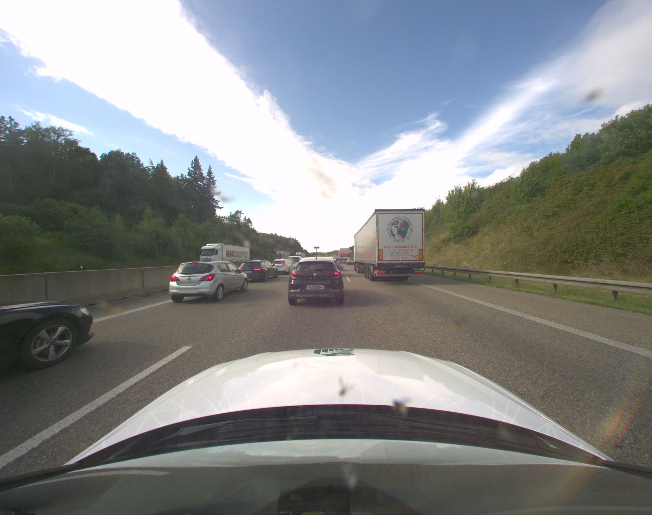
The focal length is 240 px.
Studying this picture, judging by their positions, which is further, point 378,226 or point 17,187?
point 17,187

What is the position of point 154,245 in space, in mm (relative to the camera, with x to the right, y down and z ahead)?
(-29087, -1677, 40214)

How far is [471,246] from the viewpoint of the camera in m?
27.0

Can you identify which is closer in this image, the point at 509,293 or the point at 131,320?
the point at 131,320

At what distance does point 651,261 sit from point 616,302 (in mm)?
4020

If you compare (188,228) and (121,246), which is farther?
(188,228)

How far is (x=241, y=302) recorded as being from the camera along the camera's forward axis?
334 inches

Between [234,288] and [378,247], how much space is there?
7.20 metres

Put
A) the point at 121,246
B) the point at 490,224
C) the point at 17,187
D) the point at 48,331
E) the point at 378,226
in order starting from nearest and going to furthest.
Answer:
1. the point at 48,331
2. the point at 378,226
3. the point at 490,224
4. the point at 121,246
5. the point at 17,187

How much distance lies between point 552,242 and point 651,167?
4976mm

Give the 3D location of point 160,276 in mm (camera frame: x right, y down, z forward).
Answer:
(-8165, 952, 11712)

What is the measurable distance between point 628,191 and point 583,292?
6478 millimetres

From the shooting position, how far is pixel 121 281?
9.56 metres

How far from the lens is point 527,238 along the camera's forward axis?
19844 mm

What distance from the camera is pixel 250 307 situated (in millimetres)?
7523

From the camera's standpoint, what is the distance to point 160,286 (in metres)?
11.7

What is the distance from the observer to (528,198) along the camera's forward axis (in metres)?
24.9

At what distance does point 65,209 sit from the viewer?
3604cm

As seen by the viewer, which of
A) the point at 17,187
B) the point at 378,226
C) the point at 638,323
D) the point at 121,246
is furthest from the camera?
the point at 17,187

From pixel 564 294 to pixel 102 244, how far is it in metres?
45.2

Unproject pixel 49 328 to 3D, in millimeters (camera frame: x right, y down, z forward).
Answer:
(-4112, 1044, 3572)

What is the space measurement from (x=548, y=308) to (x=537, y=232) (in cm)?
1630

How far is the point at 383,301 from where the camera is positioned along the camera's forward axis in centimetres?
841
